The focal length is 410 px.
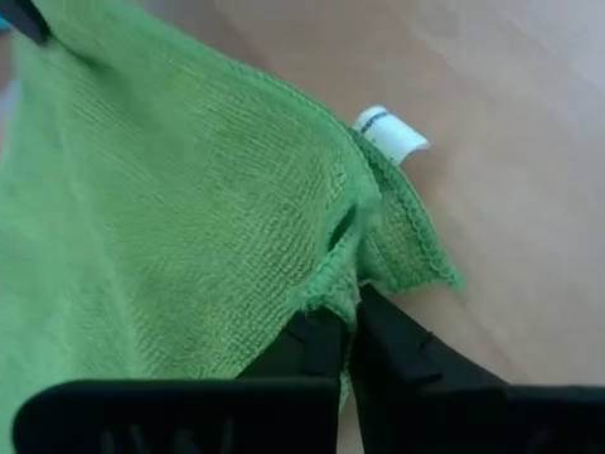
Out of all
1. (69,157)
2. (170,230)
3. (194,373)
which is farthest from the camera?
(69,157)

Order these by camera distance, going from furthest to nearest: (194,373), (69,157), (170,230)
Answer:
1. (69,157)
2. (170,230)
3. (194,373)

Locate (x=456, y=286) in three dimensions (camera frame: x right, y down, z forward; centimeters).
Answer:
(4.1, 1.6, 10.9)

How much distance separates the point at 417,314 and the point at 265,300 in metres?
0.044

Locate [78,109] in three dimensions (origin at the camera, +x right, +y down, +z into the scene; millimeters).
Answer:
(-98, -51, 179)

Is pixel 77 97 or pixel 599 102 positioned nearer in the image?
pixel 599 102

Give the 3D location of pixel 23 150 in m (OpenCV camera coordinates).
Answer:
(-0.138, -0.037, 0.201)

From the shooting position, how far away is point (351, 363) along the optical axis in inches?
3.56

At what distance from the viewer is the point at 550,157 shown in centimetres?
11.1

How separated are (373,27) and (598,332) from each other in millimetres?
125

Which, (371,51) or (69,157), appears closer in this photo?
(371,51)

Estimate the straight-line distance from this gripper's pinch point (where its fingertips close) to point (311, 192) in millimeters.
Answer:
34

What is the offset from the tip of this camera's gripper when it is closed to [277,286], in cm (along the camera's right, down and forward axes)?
(-1.9, -0.2, 1.2)

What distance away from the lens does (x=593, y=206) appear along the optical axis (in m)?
0.103

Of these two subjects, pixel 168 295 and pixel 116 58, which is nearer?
pixel 168 295

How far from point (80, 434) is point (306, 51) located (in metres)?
0.157

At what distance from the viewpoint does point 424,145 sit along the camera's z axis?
119mm

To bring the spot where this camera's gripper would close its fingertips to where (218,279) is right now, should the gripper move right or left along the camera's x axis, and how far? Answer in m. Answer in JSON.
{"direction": "left", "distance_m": 0.039}

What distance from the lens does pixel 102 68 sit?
6.88 inches

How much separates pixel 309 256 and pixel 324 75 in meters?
0.076

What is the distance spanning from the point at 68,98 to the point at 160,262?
9.4 centimetres

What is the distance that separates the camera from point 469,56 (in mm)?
134

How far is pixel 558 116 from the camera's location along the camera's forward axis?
0.114 m

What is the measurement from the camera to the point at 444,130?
0.127m

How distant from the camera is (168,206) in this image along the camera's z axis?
152mm

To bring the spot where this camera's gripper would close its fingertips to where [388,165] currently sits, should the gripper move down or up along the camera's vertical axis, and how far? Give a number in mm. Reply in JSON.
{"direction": "up", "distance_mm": 36}

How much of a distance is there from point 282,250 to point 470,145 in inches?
2.56
